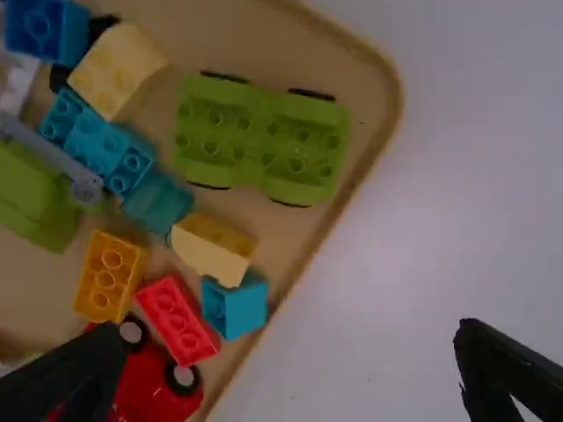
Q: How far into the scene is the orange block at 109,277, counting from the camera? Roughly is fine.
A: about 217 mm
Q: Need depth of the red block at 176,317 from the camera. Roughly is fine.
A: about 231 mm
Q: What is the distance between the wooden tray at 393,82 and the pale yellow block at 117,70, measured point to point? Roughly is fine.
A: about 150 mm
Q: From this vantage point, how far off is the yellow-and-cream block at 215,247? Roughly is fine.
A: about 193 mm
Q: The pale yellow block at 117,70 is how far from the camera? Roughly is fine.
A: about 183 mm
